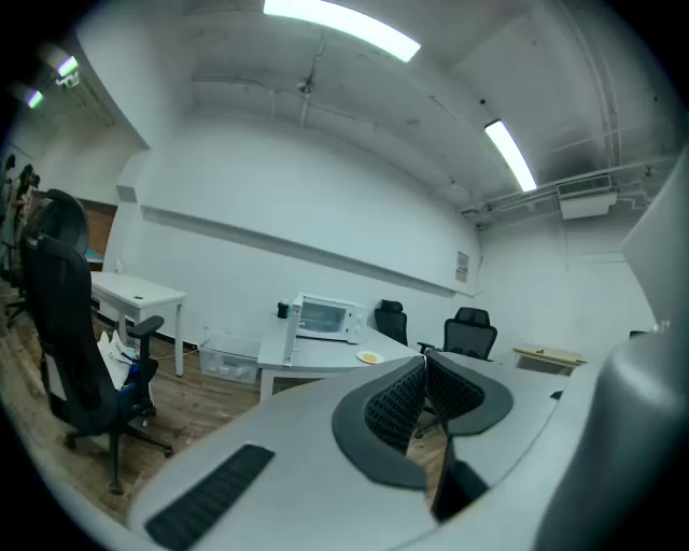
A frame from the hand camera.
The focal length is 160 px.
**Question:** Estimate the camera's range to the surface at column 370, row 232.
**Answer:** About 2.13 m

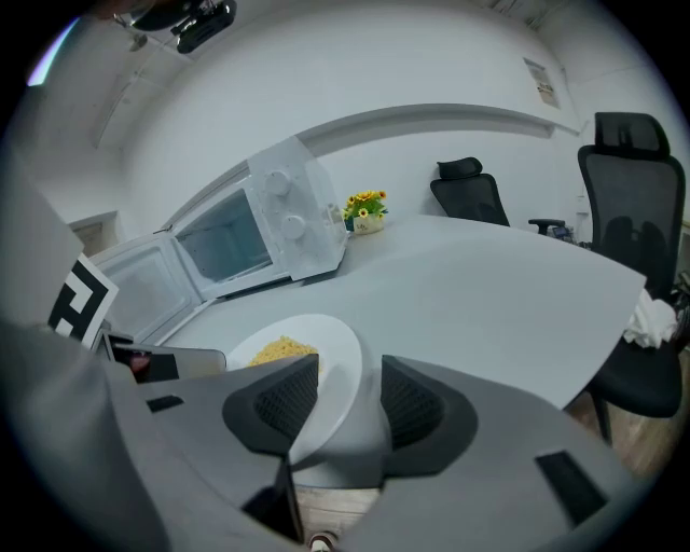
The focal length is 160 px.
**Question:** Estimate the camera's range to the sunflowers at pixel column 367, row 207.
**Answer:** About 0.61 m

